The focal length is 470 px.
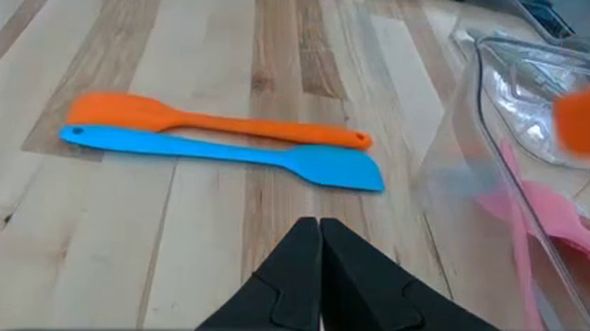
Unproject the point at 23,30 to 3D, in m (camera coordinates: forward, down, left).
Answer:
(0.350, -0.104, 0.209)

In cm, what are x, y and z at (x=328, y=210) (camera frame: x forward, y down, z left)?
(29.8, 2.9, -2.1)

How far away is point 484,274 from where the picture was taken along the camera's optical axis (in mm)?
294

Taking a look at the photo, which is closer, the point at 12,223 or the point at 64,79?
the point at 12,223

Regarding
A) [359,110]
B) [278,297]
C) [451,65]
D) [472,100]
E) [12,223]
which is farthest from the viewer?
[451,65]

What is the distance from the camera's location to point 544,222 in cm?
29.1

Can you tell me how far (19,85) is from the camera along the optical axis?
1.004 ft

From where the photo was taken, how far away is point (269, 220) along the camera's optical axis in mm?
279

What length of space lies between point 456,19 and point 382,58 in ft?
0.52

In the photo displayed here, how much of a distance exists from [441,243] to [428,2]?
0.42m

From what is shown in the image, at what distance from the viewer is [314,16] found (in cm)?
49.7

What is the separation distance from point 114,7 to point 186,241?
258mm

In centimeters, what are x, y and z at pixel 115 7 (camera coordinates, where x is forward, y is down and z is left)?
(40.7, -14.0, 15.9)

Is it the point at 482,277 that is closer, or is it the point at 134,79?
the point at 482,277

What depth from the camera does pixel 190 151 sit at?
29.7 cm

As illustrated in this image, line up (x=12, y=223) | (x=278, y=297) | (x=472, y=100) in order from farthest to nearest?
(x=472, y=100)
(x=12, y=223)
(x=278, y=297)

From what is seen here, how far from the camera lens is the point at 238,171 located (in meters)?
0.30

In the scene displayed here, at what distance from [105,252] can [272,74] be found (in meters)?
0.21

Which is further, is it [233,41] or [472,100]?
[233,41]

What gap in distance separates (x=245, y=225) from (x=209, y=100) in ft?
0.39

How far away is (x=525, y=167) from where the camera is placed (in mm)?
392

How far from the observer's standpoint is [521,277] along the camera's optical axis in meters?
0.30
